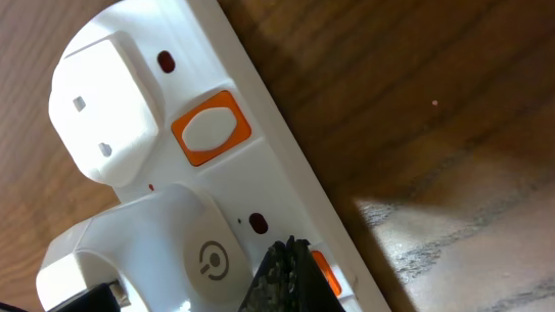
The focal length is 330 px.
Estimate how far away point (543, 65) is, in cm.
7.7
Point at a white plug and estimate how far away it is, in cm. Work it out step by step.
Position in the image: (103, 119)
Edge pixels: (73, 53), (134, 176)
Apparent size = sqrt((134 - 73)^2 + (176 - 53)^2) = 137 px
Physical size ≈ 4.4 cm
Distance from the camera = focal length * physical size / apparent size = 330 * 4.4 / 137 = 10.6 cm
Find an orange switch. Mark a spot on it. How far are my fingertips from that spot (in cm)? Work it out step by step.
Where the fingertips would meet: pixel (273, 276), depth ≈ 9.5 cm
Orange switch: pixel (212, 129), depth ≈ 9.7 cm
Forward = object depth - fingertip depth = 9.7 - 9.5 = 0.2 cm
Right of the fingertips ≈ -1.8 cm
Down from the fingertips ≈ -4.2 cm
Distance = sqrt(forward^2 + right^2 + down^2) = sqrt(0.2^2 + (-1.8)^2 + (-4.2)^2) = 4.6 cm
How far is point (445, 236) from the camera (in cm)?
9.8
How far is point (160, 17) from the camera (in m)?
0.09
